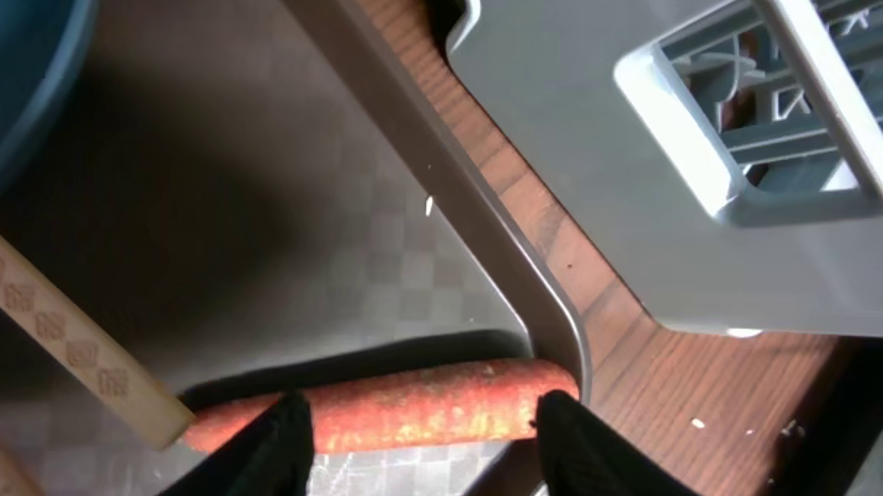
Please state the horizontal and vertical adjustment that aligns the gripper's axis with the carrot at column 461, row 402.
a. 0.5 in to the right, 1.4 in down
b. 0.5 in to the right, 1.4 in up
a
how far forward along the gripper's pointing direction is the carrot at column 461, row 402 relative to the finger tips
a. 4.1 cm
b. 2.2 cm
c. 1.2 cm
a
